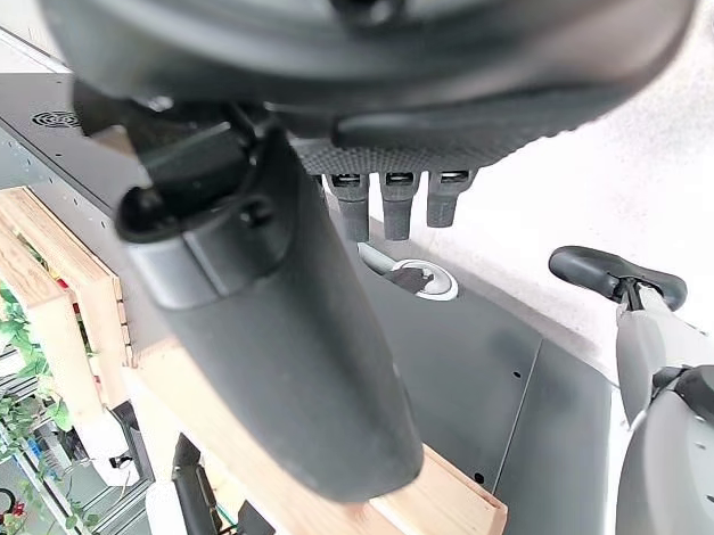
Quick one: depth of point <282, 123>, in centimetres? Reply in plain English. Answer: The camera sees point <282, 123> at a depth of 6.0 cm.
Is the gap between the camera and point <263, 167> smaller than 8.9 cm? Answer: yes
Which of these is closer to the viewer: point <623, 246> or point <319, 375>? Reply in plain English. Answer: Comparing how far point <623, 246> and point <319, 375> are from the camera, the nearer is point <319, 375>.
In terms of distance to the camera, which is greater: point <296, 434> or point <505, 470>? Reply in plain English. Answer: Between point <296, 434> and point <505, 470>, the greater distance from the camera belongs to point <505, 470>.
